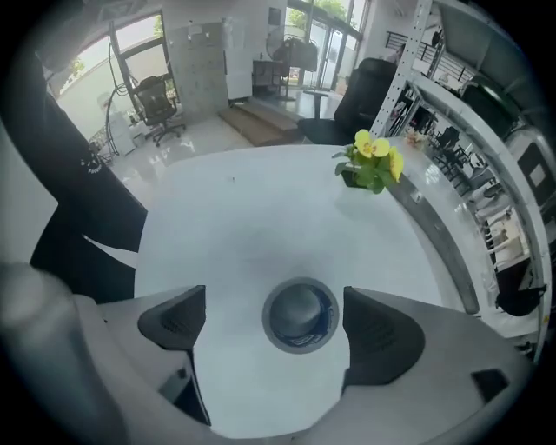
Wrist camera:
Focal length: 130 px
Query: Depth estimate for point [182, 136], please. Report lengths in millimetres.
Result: 1563
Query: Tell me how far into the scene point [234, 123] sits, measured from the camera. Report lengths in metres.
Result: 1.545
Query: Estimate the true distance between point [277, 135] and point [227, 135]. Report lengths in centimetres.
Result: 75.0
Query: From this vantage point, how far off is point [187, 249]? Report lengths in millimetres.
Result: 197
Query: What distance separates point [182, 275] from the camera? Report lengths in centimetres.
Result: 17.5
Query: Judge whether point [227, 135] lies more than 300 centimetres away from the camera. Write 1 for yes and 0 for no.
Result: 0
